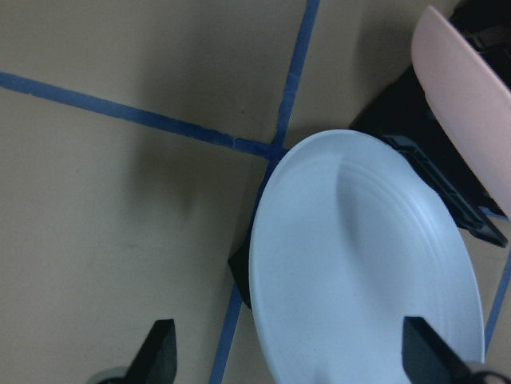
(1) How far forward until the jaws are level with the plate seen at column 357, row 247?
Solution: I'd say 0.11 m.
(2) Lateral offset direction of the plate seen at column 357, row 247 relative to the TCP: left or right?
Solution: Right, I think.
